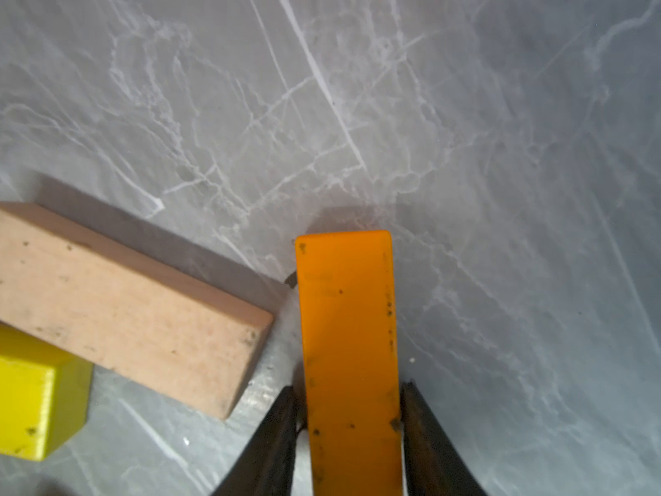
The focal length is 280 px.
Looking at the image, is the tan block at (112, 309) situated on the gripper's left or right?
left

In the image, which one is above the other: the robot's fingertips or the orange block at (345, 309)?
the orange block at (345, 309)

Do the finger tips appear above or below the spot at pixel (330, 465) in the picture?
above

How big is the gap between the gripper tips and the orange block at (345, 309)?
35 mm

